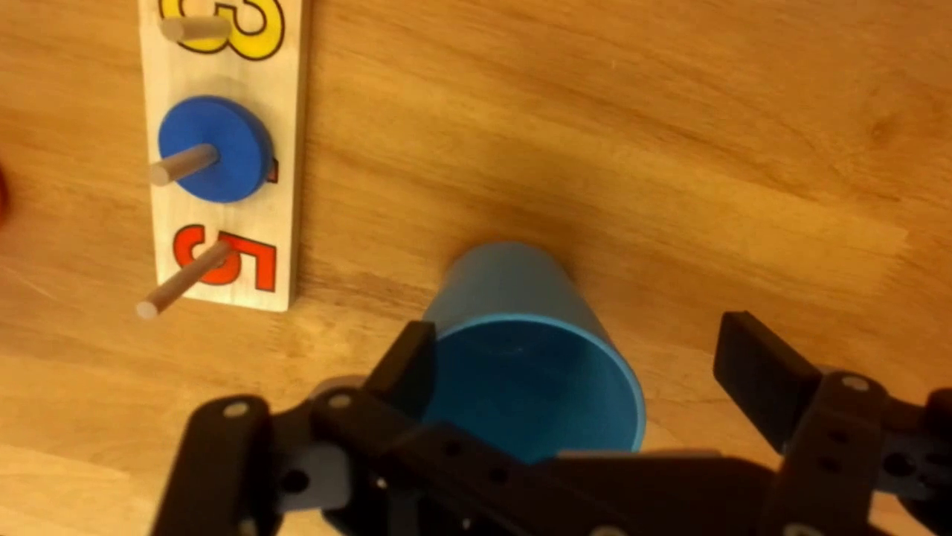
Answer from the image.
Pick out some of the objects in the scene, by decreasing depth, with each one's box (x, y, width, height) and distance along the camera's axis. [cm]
- blue plastic cup: [422, 242, 224, 221], 23.0 cm
- wooden number peg board: [139, 0, 170, 311], 19.4 cm
- blue wooden disc: [158, 96, 115, 107], 19.3 cm

